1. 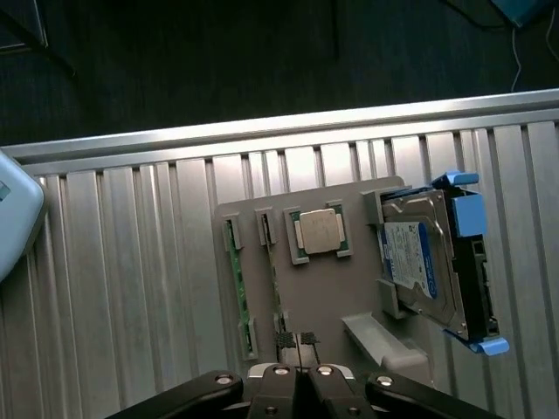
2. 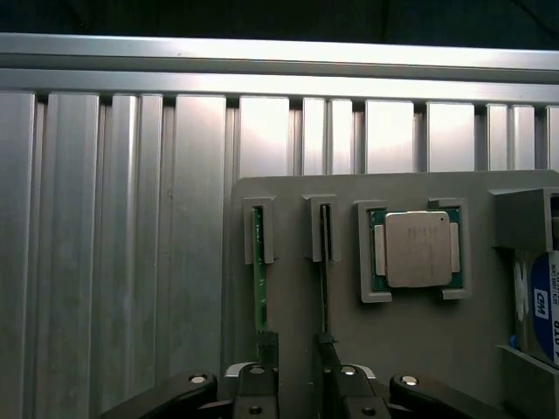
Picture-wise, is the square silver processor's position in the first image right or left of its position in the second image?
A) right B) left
B) left
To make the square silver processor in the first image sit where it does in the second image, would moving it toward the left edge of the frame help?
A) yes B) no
B) no
